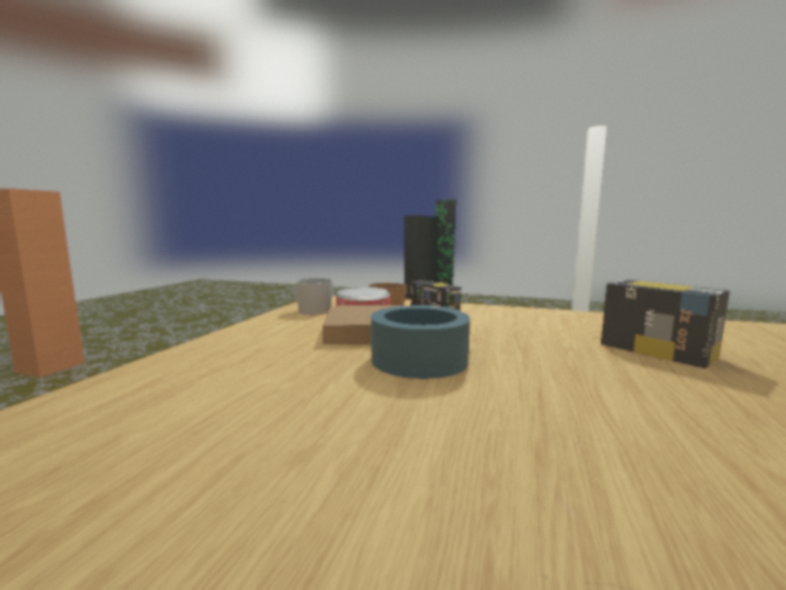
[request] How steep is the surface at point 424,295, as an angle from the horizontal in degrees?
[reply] ~90 deg
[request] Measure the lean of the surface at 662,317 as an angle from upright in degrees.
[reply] ~0 deg
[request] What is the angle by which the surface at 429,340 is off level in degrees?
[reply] ~90 deg
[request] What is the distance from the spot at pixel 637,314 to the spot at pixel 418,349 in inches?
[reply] ~10.2 inches
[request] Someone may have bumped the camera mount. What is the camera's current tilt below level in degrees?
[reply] ~11 deg
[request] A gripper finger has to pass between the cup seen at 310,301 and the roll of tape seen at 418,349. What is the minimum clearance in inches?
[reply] ~7.6 inches
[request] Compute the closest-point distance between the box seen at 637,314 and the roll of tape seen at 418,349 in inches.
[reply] ~6.9 inches
